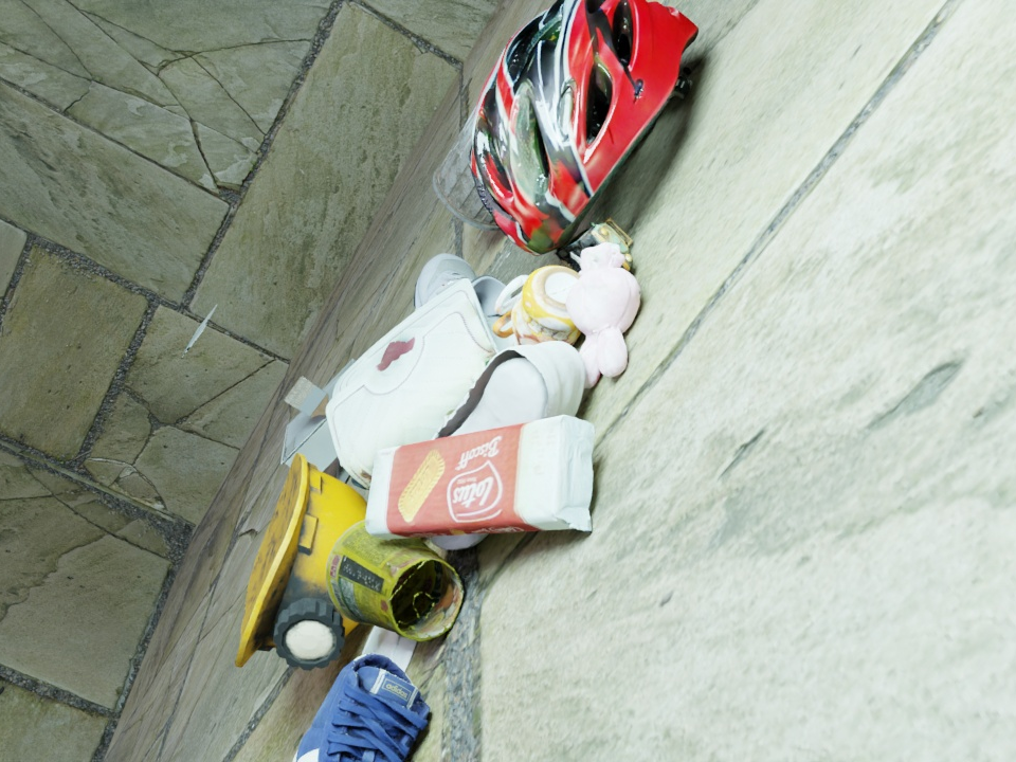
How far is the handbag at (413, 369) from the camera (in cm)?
96.2
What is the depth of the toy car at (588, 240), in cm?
83.5
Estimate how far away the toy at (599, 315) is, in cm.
75.7
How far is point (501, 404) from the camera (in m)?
0.768
